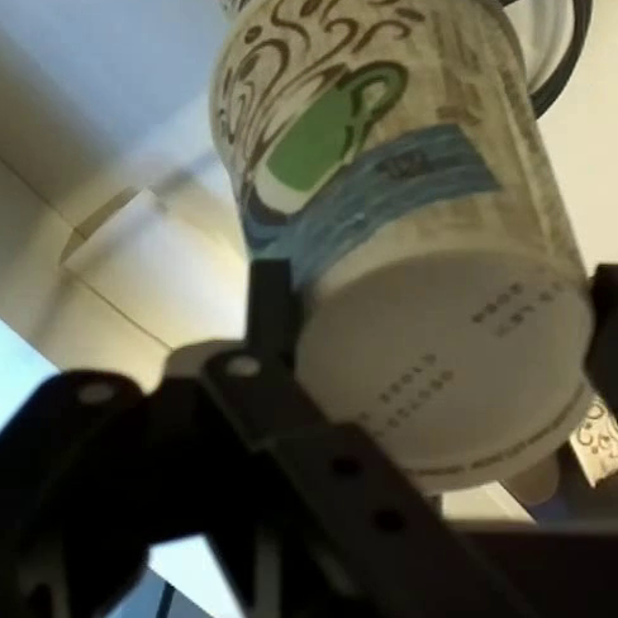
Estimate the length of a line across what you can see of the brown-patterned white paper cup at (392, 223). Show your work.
True size ≈ 5.3 cm
Edge pixels: (275, 258), (553, 177)
Size in pixels = √((553 - 275)² + (258 - 177)²) = 290 px
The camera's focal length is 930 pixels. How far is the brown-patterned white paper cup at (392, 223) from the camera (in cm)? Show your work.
Depth = focal length × true size / size in pixels = 930 × 5.3 / 290 = 17.0 cm
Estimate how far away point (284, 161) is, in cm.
17.8
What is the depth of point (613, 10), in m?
0.47
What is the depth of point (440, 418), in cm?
16.4
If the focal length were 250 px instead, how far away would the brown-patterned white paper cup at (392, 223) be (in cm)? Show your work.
Depth = focal length × true size / size in pixels = 250 × 5.3 / 290 = 4.6 cm
